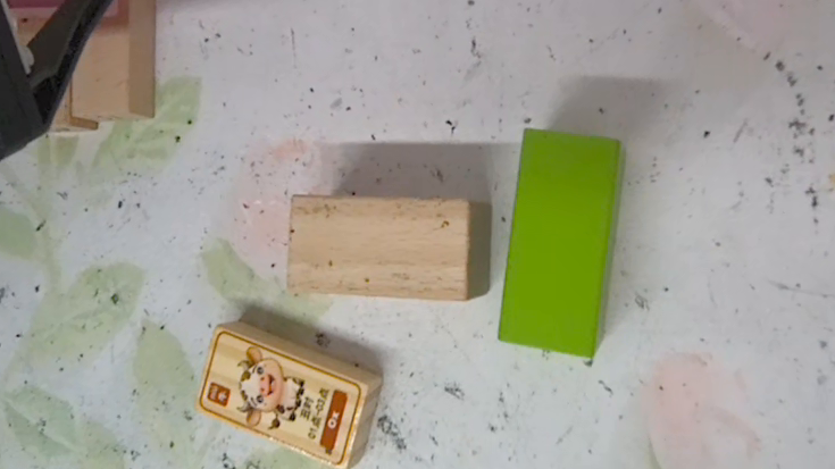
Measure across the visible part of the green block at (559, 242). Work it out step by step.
True span ~ 2.9 cm
Edge pixels: (511, 237), (610, 249)
Apparent span = sqrt((610 - 511)**2 + (249 - 237)**2) = 100 px
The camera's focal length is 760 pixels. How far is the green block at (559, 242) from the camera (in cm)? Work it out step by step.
Depth = focal length * true span / apparent span = 760 * 2.9 / 100 = 22.0 cm
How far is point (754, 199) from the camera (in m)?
0.241
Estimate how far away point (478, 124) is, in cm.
26.2
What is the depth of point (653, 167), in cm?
24.8
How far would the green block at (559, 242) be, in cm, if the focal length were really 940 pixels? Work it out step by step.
Depth = focal length * true span / apparent span = 940 * 2.9 / 100 = 27.3 cm
